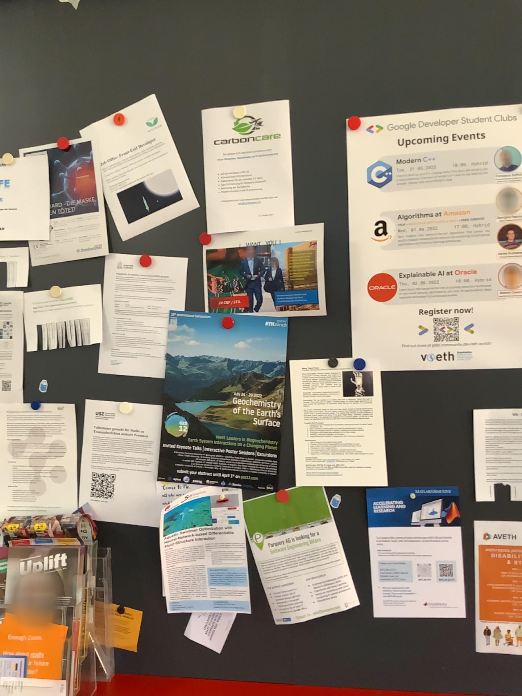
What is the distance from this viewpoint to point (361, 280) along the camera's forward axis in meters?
1.33

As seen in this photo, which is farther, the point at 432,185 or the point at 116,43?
the point at 116,43

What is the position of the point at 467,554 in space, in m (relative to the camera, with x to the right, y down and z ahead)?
(0.47, 0.48, 1.30)

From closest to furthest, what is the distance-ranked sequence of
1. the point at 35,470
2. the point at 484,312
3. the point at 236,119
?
the point at 484,312, the point at 236,119, the point at 35,470

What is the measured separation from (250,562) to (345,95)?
112cm

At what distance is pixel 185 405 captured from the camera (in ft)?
4.60

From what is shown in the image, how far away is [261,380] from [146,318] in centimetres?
32

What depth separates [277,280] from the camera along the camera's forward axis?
134cm

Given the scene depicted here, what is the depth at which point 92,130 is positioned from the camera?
143 centimetres

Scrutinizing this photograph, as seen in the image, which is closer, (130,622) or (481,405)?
(481,405)

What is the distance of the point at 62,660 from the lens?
1273 mm

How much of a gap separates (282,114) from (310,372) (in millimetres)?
608

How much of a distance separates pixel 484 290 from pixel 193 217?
0.69 meters

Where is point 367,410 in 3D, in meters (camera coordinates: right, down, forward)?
(0.25, 0.16, 1.34)

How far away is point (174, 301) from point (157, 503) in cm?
49

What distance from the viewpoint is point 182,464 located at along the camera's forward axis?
1.40 m

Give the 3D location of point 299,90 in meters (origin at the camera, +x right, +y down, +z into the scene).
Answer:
(0.09, -0.59, 1.36)

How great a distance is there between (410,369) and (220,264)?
508 mm

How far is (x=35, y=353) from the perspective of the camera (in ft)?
4.80

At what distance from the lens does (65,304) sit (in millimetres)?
1452

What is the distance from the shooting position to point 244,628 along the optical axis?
1.38m

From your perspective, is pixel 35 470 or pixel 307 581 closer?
pixel 307 581

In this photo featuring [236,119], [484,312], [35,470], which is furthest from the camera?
[35,470]
